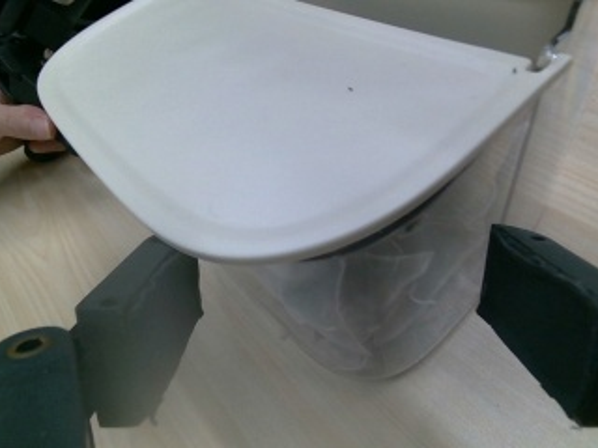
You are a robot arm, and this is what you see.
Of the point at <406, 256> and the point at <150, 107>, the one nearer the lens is the point at <406, 256>.
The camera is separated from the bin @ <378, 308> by 12.1 centimeters.
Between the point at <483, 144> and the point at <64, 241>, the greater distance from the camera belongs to the point at <64, 241>.
